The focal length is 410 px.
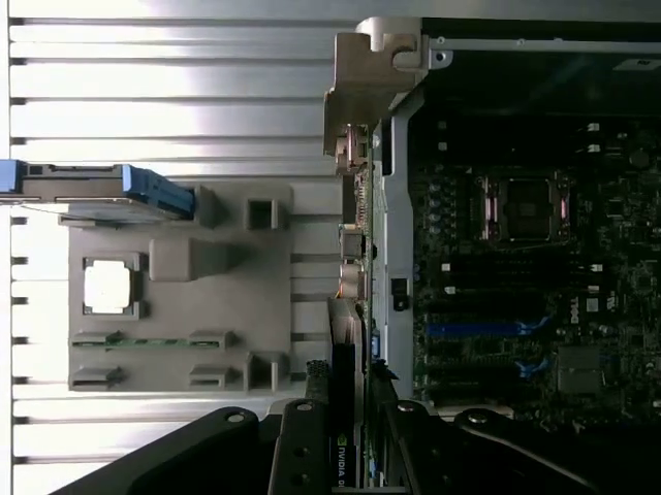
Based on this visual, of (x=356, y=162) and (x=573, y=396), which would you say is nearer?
(x=356, y=162)

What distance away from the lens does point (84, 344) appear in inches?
14.75

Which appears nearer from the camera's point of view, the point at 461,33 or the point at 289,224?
the point at 461,33

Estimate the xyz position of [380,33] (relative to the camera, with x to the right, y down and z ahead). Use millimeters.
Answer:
(31, -134, 247)

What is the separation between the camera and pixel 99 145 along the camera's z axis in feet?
1.338

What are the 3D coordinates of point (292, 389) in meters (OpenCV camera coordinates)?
(-0.037, 0.138, 0.409)

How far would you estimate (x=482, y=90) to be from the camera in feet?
1.105

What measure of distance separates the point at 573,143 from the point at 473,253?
14.7cm

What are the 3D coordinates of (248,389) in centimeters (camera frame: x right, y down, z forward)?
(-7.3, 12.3, 36.5)

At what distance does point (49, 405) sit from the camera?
1.330ft

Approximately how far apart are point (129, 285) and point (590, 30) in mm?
414

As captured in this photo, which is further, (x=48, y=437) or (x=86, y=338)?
(x=48, y=437)

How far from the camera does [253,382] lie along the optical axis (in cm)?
37.5

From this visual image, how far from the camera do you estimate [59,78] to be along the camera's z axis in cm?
40.8

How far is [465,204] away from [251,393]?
0.878 ft

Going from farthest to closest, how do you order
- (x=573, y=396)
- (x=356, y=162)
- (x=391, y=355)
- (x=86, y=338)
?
1. (x=573, y=396)
2. (x=86, y=338)
3. (x=391, y=355)
4. (x=356, y=162)

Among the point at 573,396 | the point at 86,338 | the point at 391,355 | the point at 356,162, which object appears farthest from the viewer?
the point at 573,396

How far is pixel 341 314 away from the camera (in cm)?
14.9

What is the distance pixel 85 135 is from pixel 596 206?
0.518 m

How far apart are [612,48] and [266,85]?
0.292 meters

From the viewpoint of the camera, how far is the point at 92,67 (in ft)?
1.340

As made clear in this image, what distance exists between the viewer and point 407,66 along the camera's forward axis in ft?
0.798

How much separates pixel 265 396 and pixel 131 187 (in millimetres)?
252
